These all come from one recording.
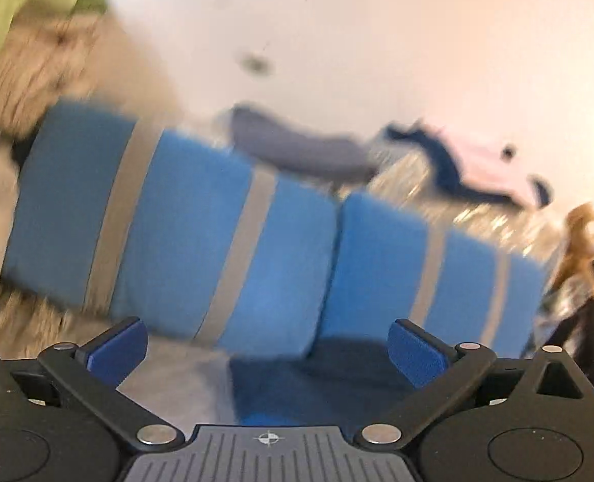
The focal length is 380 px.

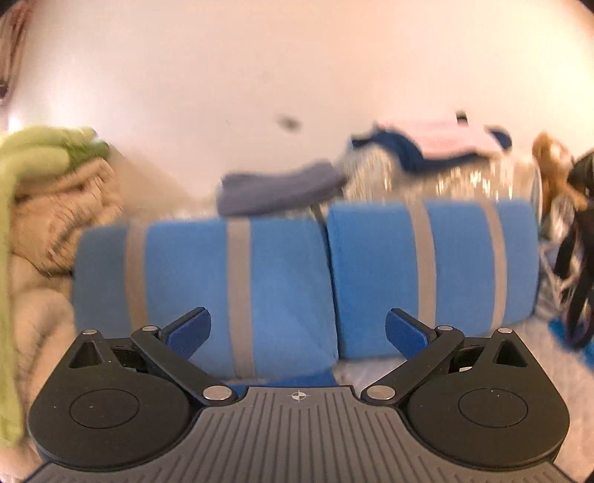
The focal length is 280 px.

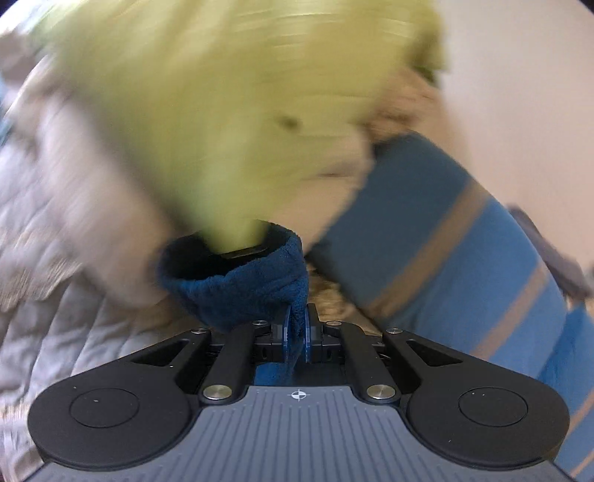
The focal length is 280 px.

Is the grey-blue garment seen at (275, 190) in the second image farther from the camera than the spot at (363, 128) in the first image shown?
no

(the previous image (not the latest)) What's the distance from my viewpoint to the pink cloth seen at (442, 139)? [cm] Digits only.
55.2

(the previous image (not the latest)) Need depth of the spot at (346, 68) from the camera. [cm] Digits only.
67.4

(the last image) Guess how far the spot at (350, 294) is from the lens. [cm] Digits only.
47.6

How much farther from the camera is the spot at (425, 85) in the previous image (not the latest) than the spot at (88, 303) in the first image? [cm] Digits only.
20.2

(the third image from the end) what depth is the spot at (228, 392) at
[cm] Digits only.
54.0

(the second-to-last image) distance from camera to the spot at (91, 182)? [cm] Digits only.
57.9

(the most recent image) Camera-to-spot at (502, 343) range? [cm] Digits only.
39.0

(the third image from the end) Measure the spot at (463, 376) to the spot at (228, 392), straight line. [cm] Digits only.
52.7

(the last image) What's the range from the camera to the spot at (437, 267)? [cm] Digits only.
42.2

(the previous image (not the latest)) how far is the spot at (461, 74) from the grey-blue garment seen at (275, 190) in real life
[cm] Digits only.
77.5

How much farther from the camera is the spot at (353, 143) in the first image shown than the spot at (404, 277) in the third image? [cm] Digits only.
37.7

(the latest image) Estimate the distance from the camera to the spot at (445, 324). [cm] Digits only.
42.2

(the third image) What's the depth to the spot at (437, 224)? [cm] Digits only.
42.0

